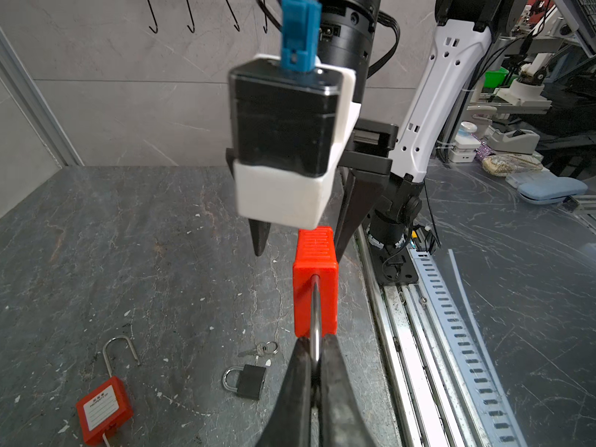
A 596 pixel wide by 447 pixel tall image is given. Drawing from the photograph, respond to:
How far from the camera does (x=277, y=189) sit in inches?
3.23

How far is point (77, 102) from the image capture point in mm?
637

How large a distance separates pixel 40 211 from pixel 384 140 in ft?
2.350

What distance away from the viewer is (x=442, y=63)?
0.309 meters

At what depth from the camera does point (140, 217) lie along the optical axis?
1.795 ft

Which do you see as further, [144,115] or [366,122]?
[144,115]

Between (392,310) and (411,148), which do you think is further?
(392,310)

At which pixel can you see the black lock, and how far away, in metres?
(248, 381), 0.321 metres

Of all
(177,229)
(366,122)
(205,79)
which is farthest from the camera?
(205,79)

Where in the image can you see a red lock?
(315, 286)

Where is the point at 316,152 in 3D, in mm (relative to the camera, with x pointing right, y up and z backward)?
(5, 19, -72)

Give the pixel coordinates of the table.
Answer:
[114,251]

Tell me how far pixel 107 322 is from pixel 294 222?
427 millimetres

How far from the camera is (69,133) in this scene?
684 mm

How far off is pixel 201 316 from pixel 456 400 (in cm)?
35.7

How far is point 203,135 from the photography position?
695mm

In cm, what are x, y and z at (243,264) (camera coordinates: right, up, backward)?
(-9.5, -6.6, -45.7)

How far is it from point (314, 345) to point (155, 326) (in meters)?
0.376

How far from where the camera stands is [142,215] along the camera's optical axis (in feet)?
1.802

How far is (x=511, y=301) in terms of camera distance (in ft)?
1.263
